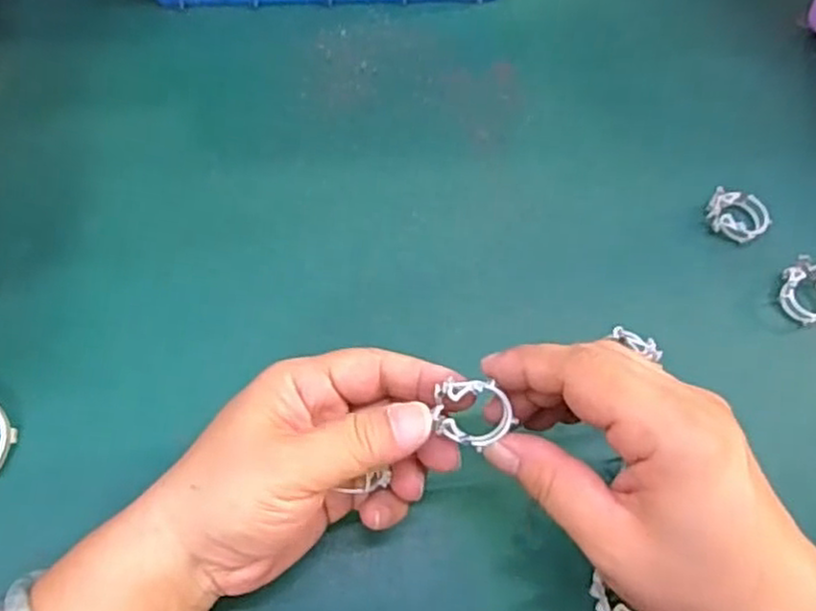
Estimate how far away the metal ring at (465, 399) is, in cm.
25.8
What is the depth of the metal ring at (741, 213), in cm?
37.6
